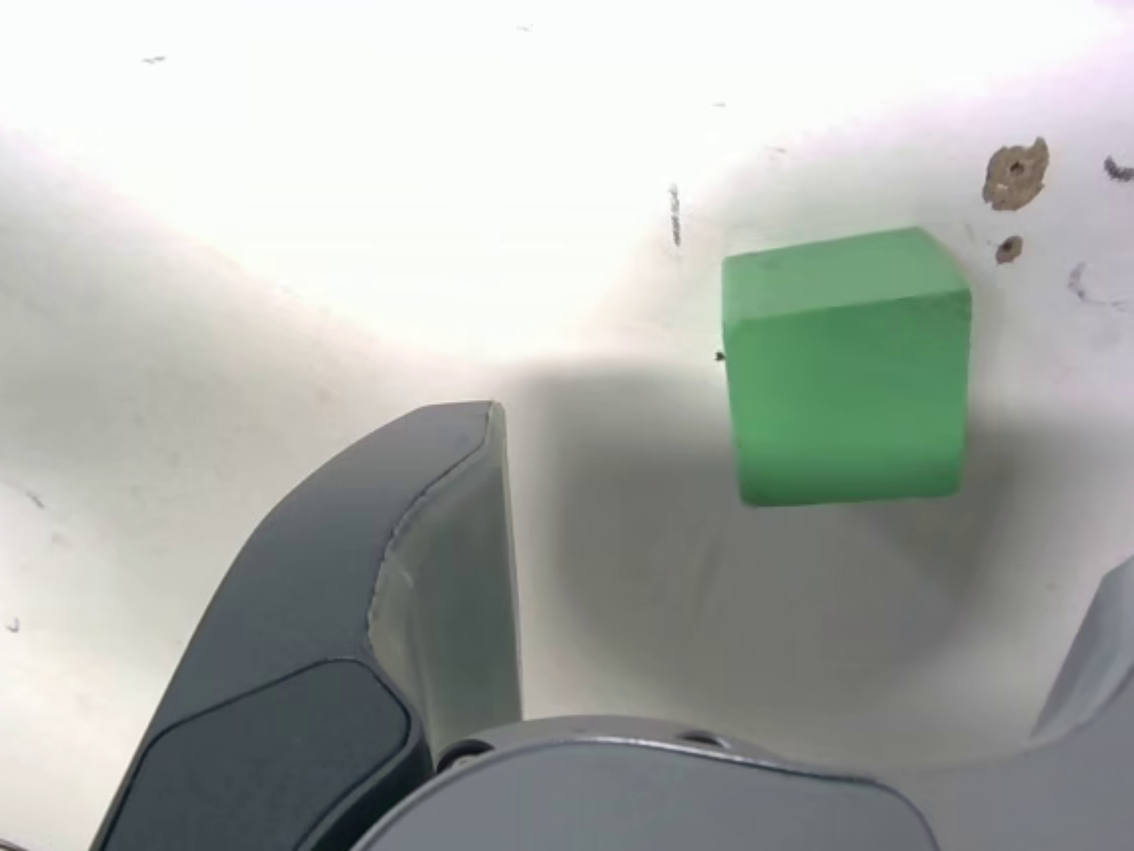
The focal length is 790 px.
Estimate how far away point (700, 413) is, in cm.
19.1
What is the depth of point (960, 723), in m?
0.223
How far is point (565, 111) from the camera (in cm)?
16.3
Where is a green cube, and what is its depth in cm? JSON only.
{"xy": [846, 331], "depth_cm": 13.4}
